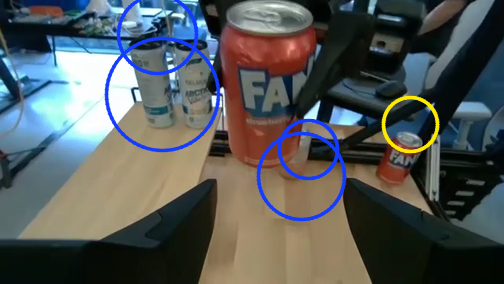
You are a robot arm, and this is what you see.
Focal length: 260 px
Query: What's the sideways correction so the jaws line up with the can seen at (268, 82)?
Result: left by 0.002 m
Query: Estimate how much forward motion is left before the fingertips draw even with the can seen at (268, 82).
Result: 0.066 m
